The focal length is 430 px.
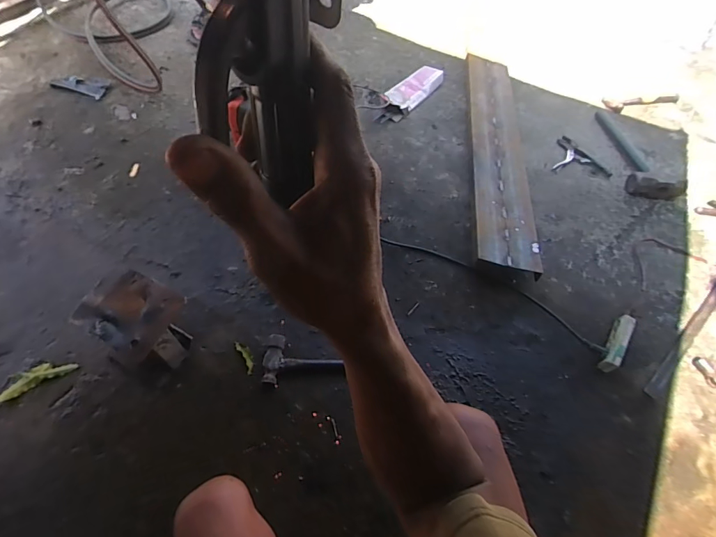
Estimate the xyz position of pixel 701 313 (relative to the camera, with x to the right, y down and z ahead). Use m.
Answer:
(0.685, 0.090, 0.860)

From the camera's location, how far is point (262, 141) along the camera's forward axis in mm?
217

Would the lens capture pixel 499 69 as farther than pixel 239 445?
Yes

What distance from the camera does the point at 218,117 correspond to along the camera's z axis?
172 mm

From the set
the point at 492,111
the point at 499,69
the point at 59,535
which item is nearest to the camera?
the point at 59,535

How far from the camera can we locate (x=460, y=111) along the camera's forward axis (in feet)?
4.613

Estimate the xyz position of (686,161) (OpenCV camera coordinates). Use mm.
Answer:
(962, -315, 1262)

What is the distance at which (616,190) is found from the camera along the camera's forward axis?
3.905 feet

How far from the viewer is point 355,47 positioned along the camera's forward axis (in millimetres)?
1581

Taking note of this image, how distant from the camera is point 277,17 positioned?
16.9 cm

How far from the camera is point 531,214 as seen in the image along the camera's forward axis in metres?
1.053

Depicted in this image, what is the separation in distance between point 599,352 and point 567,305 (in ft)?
0.413

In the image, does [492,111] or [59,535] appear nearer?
[59,535]

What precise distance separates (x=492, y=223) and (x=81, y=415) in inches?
38.27

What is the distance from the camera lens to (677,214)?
1.082 m

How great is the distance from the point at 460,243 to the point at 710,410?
22.46 inches

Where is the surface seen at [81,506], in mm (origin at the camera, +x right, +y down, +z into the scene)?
(-493, 425, 769)

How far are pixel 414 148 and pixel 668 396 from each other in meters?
0.865

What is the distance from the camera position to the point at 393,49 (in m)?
1.635

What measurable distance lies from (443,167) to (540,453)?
0.777 meters

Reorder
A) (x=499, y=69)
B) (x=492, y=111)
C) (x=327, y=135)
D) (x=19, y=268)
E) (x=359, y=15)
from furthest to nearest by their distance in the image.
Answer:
1. (x=359, y=15)
2. (x=499, y=69)
3. (x=492, y=111)
4. (x=19, y=268)
5. (x=327, y=135)

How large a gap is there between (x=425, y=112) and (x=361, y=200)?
136.2cm

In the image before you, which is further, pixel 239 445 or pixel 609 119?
pixel 609 119
